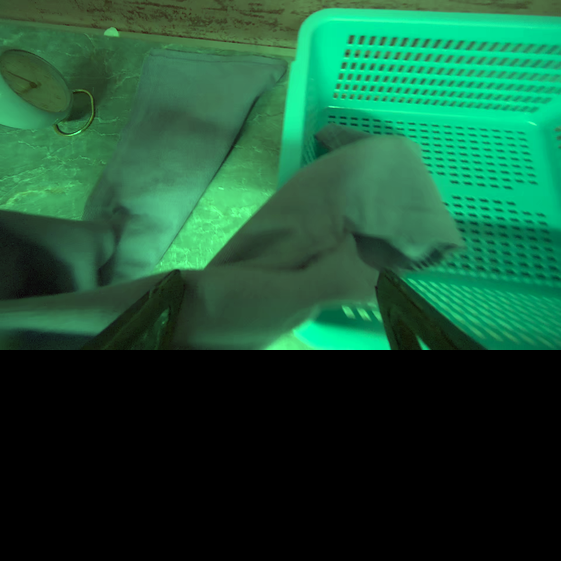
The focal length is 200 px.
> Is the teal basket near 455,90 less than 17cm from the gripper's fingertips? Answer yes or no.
No
